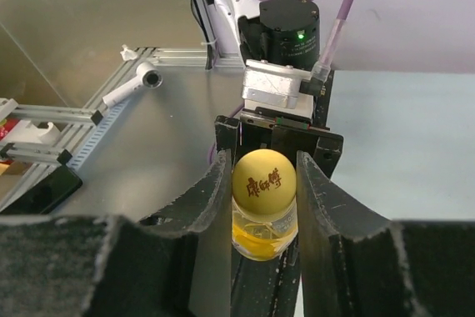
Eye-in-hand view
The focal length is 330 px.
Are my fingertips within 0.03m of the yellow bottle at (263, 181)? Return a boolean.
True
